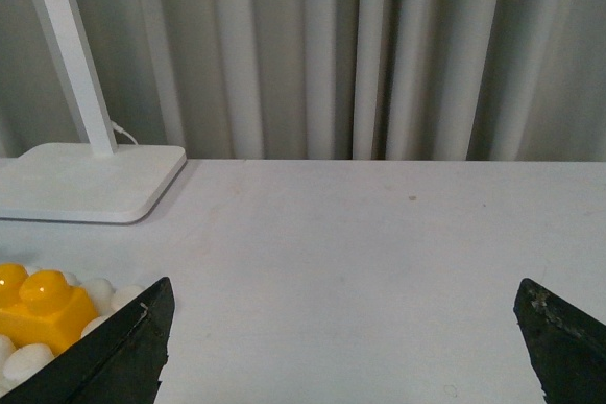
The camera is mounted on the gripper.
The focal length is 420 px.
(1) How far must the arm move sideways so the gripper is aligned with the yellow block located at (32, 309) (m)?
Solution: The lateral shift required before the jaws line up with the yellow block located at (32, 309) is 0.175 m to the left.
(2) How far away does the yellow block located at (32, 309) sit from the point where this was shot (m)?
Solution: The distance between the camera and the yellow block located at (32, 309) comes out to 0.254 m.
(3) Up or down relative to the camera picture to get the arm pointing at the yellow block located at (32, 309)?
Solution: The gripper, to aim squarely at the yellow block located at (32, 309), must move in the image down.
